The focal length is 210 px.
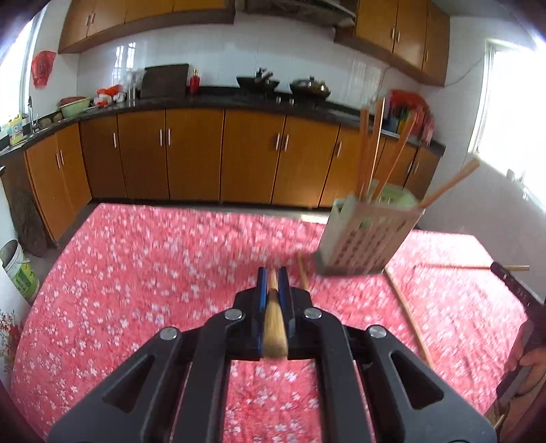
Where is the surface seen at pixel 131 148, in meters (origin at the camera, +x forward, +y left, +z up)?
(1.131, 0.957, 0.508)

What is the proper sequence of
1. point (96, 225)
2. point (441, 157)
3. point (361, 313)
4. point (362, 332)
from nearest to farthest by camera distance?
1. point (362, 332)
2. point (361, 313)
3. point (96, 225)
4. point (441, 157)

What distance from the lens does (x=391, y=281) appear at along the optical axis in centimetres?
31.9

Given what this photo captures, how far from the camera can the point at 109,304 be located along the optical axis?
20.1 centimetres

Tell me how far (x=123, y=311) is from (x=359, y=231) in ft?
1.081

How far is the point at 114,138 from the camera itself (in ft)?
3.457

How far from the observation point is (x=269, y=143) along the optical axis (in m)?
1.288

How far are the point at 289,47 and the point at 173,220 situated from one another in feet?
5.883

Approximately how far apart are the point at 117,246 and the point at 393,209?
42.6cm

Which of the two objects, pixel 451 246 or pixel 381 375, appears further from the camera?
pixel 451 246

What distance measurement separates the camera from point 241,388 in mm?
166

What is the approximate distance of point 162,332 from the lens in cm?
6.4

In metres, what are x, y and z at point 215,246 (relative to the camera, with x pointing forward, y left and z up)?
(0.332, 0.093, -0.039)

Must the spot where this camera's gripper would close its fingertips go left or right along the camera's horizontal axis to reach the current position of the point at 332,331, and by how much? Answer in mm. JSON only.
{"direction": "right", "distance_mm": 22}

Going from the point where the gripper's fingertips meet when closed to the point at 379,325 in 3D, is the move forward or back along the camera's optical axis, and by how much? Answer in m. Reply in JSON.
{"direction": "back", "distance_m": 0.063}

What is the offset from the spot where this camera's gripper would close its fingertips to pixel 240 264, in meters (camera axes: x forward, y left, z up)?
(0.180, 0.048, -0.029)

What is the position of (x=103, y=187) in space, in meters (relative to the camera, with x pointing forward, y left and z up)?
(1.250, 1.343, 0.281)

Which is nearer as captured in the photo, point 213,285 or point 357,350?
point 357,350

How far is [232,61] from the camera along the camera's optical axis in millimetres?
1340

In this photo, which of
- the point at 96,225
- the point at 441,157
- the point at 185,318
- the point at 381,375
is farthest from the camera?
the point at 441,157

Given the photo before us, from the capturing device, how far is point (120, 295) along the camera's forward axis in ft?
0.715

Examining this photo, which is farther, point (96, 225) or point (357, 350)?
point (96, 225)

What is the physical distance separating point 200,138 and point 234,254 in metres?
1.122

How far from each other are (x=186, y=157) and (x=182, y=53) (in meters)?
1.017

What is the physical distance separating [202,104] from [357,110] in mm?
1443

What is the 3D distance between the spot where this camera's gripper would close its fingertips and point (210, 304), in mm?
156

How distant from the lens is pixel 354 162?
56.66 inches
